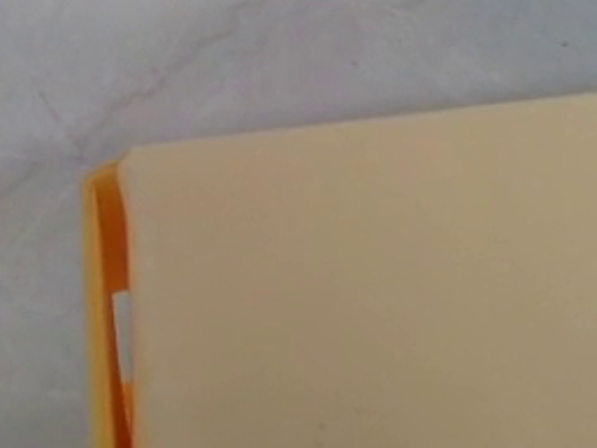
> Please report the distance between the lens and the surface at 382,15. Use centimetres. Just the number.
22.0
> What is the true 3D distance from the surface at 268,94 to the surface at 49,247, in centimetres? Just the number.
6.0
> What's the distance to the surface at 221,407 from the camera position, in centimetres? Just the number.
5.3
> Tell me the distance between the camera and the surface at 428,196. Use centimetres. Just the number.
6.7
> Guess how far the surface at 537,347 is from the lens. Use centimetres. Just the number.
5.8
